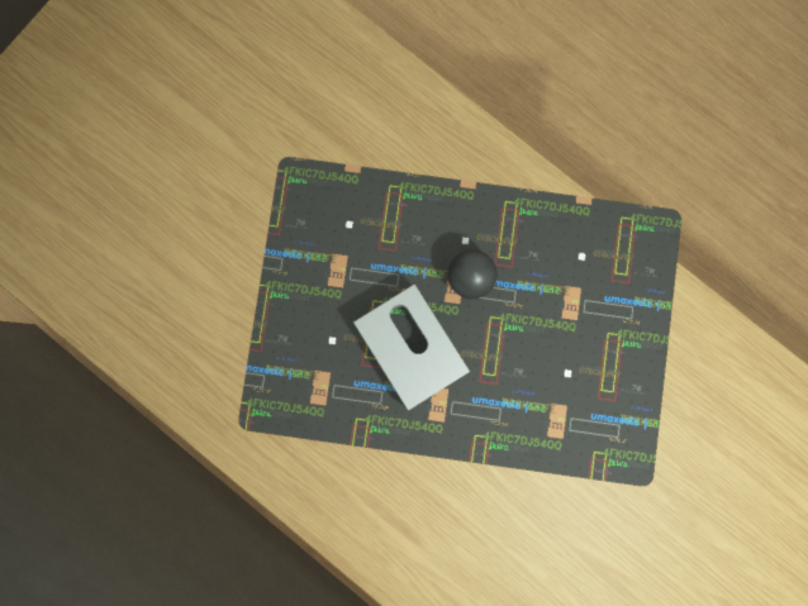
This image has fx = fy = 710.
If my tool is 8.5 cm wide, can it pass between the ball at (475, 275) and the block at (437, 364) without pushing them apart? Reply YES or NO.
NO.
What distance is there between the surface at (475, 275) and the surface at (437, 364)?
12.8 cm.
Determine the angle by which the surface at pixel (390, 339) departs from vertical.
90 deg.
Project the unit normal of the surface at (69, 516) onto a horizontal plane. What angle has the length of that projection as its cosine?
0 deg.
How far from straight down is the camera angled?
5 deg.
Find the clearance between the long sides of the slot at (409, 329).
2.7 cm.
